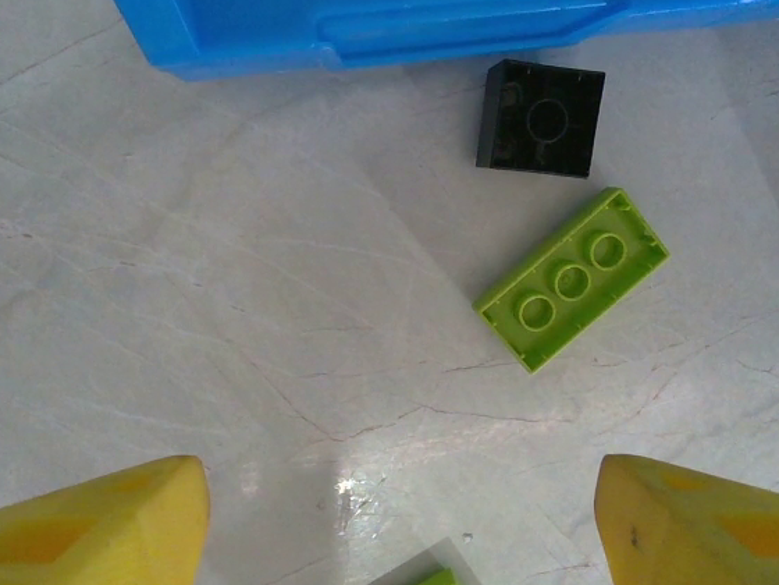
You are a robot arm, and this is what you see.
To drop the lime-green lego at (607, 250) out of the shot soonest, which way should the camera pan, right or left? left
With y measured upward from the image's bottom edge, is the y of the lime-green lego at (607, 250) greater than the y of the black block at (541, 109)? no
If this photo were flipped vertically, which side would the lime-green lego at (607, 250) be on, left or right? right
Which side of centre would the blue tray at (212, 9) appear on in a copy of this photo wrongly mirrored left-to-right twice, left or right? left
